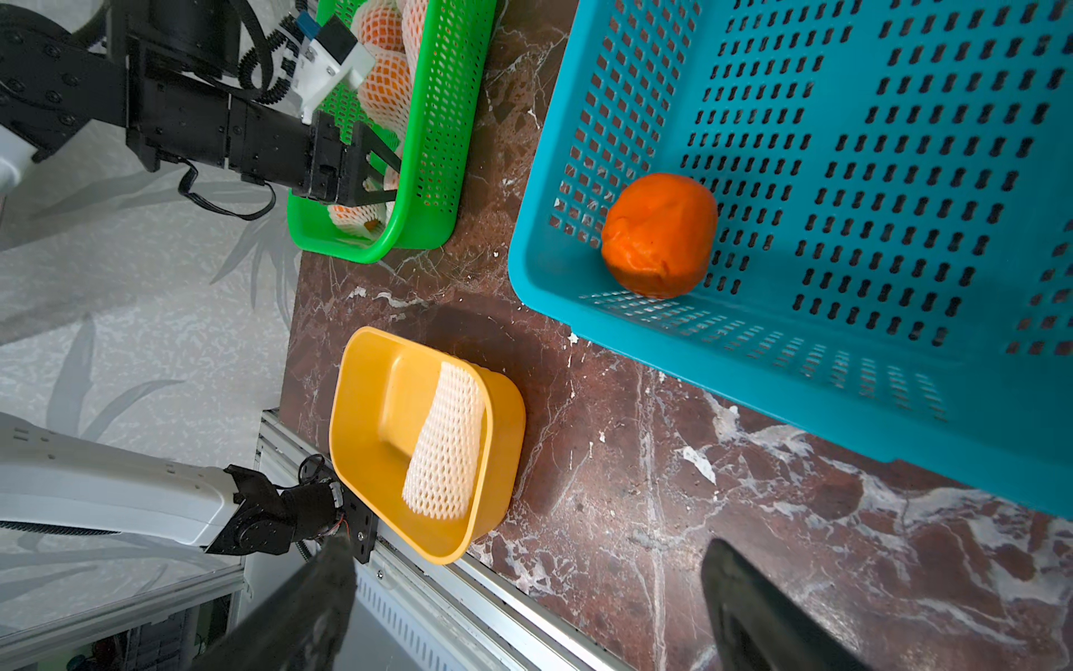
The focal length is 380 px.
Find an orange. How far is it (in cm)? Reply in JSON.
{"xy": [661, 225], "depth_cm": 22.1}
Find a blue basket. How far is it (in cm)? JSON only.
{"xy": [869, 129], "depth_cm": 21.9}
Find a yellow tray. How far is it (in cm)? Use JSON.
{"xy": [389, 369], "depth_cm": 46.7}
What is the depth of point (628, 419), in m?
0.296
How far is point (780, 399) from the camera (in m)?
0.152
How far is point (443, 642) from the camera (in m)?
0.388
